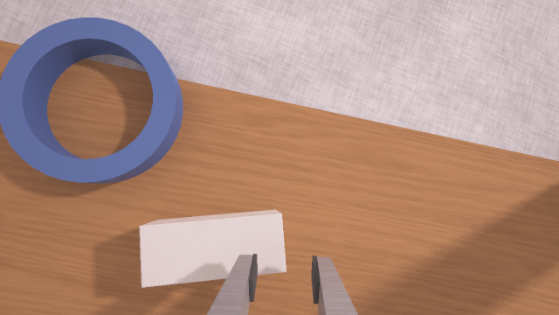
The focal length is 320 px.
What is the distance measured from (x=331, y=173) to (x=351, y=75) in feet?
0.252

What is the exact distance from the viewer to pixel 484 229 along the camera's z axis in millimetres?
239

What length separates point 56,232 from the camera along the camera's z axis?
208 mm

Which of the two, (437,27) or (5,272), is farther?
(437,27)

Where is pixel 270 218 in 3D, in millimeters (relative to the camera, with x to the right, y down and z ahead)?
(-5, 35, 184)

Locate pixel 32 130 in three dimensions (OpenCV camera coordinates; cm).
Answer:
(-14.9, -1.6, 19.2)

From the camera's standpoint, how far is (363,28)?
247 mm

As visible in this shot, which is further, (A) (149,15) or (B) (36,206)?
(A) (149,15)

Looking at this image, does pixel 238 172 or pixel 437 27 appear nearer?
pixel 238 172

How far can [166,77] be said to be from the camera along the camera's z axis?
0.202 metres

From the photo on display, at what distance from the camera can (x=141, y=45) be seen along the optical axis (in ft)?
0.664

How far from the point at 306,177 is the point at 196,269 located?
0.096m

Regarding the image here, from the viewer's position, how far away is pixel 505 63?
257mm

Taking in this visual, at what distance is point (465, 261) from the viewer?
235 mm

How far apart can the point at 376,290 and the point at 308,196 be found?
0.269 feet

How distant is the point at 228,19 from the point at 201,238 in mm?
159

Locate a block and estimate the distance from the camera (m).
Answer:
[210, 246], 0.179 m

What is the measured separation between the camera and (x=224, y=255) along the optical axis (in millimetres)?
179
